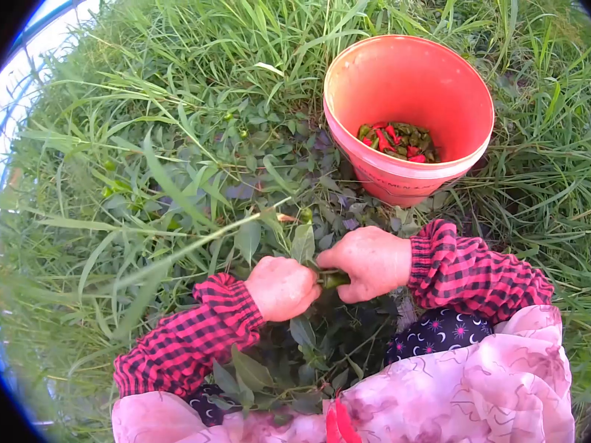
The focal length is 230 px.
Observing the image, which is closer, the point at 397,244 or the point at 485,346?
the point at 485,346

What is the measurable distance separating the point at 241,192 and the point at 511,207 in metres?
0.818

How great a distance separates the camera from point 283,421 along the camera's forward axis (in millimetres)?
174

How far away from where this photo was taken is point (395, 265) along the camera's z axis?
21.4 centimetres

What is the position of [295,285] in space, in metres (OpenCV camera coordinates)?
(0.000, 0.074, 0.256)

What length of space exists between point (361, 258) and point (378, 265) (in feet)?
0.066

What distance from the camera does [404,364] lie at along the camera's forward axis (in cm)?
19.9

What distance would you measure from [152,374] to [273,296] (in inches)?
7.00

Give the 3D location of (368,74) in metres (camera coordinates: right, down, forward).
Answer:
(0.160, -0.338, 0.424)

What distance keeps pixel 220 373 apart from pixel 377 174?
0.404m

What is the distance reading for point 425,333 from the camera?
0.209 meters

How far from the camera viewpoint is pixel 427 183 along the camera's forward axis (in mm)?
375

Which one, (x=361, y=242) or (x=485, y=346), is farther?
(x=361, y=242)

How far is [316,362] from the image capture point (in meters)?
0.242

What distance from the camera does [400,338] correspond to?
0.795 ft

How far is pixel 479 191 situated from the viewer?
0.474 metres

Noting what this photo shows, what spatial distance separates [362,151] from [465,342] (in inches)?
11.31

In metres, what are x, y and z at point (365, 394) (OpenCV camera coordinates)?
(0.071, 0.186, 0.183)

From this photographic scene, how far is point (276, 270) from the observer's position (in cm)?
27.3

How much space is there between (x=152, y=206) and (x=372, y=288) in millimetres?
449
